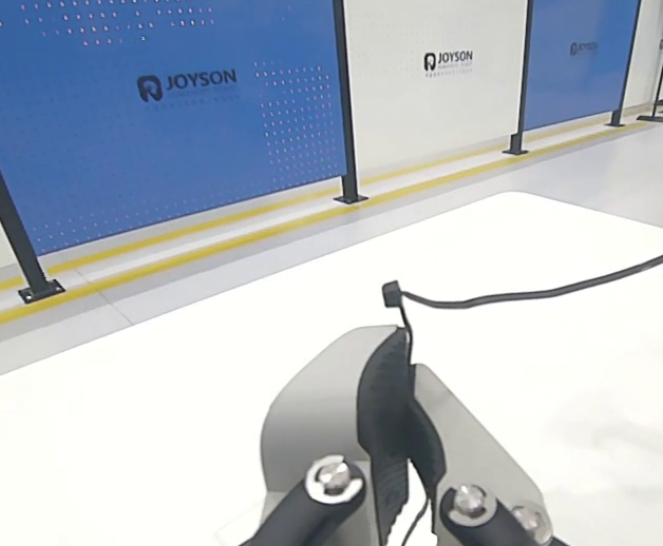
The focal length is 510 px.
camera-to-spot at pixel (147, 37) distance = 1.89 m
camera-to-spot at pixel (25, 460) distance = 0.33 m
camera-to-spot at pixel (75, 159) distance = 1.85 m
